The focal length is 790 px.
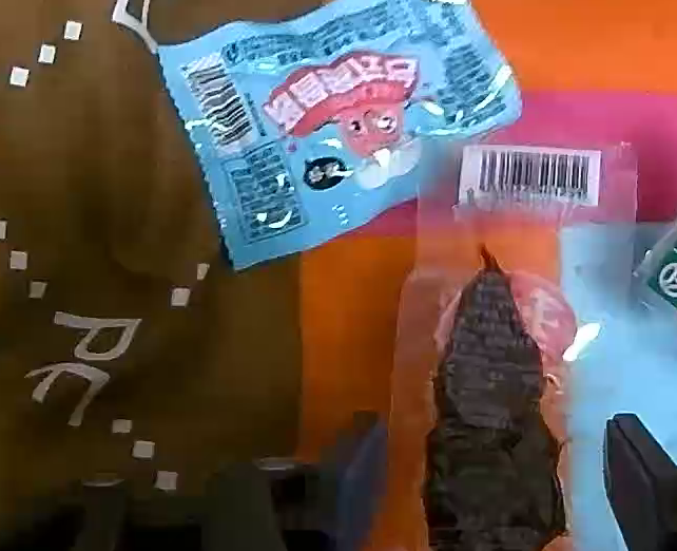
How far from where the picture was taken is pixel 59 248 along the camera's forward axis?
0.181m

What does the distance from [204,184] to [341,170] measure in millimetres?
35

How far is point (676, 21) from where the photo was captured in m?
0.227

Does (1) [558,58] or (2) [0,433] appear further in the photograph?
(1) [558,58]

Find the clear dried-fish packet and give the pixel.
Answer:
(495, 415)

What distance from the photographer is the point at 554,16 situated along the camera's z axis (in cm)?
22.9

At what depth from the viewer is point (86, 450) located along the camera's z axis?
17.0 cm

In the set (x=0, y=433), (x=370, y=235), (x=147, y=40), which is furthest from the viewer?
(x=370, y=235)

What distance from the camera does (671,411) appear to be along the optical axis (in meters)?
0.205

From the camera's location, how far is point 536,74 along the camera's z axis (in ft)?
0.730

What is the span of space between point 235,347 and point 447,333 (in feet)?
0.195

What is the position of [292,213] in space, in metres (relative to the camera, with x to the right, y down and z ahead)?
(-0.012, -0.015, 0.197)

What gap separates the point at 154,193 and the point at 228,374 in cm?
4.7

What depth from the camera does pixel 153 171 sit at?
19.0 centimetres

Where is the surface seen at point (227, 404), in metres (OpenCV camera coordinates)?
(-0.027, 0.030, 0.185)

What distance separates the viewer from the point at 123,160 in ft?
0.608

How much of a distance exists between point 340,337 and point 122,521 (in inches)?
4.64
